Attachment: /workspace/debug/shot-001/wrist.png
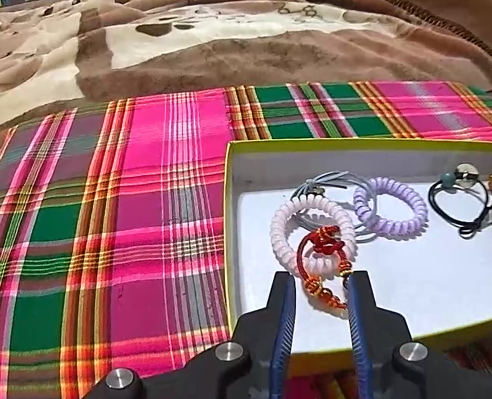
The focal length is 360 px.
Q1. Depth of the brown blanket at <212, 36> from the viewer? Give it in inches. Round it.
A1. around 26 inches

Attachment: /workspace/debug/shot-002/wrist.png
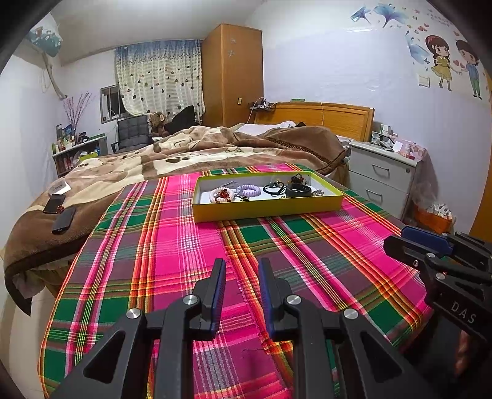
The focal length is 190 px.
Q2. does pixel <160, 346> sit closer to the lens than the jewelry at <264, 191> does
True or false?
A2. true

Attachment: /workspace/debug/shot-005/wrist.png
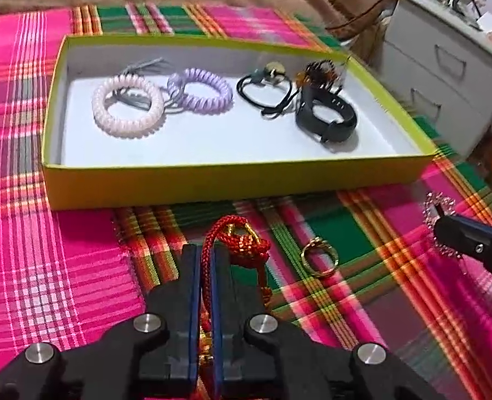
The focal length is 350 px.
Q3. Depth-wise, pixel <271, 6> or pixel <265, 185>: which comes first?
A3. pixel <265, 185>

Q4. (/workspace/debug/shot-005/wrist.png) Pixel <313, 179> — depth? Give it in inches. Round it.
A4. around 9 inches

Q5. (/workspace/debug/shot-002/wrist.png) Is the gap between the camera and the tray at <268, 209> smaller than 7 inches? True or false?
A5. false

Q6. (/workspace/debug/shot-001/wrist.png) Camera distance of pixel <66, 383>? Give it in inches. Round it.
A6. around 6 inches

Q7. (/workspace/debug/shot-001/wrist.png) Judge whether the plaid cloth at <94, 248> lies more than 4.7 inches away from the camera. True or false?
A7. true

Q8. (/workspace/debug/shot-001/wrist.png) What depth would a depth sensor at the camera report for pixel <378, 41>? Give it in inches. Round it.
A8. around 27 inches

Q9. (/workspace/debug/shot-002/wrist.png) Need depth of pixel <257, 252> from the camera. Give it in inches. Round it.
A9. around 10 inches

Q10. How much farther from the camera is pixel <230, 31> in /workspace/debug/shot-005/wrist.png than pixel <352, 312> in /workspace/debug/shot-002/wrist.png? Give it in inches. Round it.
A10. 12 inches

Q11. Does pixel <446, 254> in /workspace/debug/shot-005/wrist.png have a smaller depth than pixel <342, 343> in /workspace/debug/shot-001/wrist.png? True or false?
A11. false

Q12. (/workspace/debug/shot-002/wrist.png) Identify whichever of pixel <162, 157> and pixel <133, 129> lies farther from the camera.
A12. pixel <133, 129>

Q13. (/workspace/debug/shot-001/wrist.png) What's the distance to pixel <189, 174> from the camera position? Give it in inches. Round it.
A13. around 11 inches

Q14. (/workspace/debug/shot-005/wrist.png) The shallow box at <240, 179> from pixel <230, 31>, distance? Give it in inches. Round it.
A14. around 10 inches

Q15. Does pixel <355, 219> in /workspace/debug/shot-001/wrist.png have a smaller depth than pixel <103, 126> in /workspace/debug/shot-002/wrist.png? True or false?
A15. true

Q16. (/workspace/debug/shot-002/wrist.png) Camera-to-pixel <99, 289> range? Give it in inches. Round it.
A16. around 7 inches

